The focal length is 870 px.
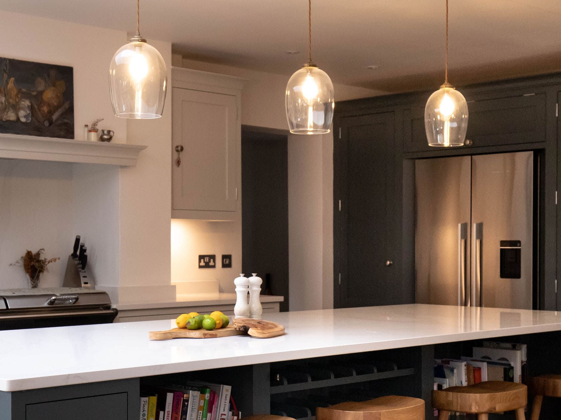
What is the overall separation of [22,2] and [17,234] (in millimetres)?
1334

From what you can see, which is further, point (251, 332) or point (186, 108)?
point (186, 108)

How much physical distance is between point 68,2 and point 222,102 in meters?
1.43

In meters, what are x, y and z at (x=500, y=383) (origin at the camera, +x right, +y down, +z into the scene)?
(0.82, 0.65, 3.26)

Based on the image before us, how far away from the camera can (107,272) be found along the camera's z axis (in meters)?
4.98

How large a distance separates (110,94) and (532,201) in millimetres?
3281

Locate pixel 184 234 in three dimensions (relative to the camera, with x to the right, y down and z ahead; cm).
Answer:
(-63, 16, 569)

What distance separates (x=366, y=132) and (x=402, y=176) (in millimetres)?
477

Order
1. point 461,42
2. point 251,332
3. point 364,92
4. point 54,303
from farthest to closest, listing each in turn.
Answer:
point 364,92 > point 461,42 > point 54,303 > point 251,332

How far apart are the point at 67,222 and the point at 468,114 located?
2.44 meters

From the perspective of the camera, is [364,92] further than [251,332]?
Yes

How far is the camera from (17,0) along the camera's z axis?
4.30 m

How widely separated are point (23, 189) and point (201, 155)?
1.09m

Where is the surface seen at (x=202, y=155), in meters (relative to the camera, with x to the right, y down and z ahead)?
(-0.48, -0.34, 5.43)

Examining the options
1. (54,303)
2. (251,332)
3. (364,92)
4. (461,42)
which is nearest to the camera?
(251,332)

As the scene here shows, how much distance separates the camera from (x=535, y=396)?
3531mm

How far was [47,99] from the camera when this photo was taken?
4626 millimetres

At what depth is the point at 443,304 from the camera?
5.59 m

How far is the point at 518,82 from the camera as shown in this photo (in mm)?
5495

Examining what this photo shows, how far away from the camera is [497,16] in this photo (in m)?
4.64

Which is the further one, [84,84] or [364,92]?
[364,92]

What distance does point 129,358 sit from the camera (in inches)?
89.6

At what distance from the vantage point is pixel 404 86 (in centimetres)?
670
